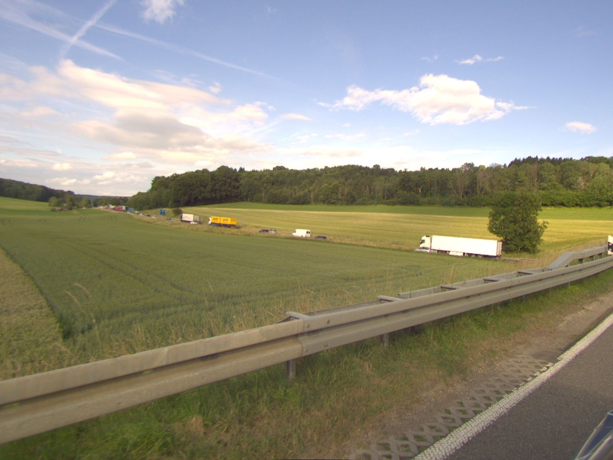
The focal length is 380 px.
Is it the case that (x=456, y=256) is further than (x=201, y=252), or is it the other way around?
(x=456, y=256)

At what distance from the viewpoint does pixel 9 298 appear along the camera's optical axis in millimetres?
25476

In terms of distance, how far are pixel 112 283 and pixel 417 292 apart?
82.8 feet

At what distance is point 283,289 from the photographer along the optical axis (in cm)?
3156

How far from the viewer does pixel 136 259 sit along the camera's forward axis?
4445 cm

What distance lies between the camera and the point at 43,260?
39.5 meters

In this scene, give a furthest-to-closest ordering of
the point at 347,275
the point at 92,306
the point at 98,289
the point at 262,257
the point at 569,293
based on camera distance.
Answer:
the point at 262,257 > the point at 347,275 > the point at 98,289 > the point at 92,306 > the point at 569,293

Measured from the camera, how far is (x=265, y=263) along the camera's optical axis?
49107 mm

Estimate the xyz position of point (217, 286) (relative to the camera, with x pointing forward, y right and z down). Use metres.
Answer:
(31.97, -7.45, 4.52)

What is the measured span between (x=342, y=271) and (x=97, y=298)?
26.8 meters

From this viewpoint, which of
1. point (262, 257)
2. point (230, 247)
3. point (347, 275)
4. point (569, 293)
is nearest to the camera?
point (569, 293)

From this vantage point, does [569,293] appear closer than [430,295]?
Yes

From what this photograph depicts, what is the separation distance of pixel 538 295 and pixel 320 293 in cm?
2369

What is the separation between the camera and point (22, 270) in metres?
35.5

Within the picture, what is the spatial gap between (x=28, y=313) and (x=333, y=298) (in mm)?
18858

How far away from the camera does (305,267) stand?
48.3m

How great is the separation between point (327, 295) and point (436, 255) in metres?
42.6

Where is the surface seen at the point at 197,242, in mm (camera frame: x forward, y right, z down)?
(75348, -21509, 2432)

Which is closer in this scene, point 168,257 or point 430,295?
point 430,295

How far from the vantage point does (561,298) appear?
740cm

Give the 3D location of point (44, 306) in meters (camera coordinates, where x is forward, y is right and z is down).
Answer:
(24.41, -16.52, 4.65)

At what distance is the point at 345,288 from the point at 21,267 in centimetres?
3126

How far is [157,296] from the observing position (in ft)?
88.0
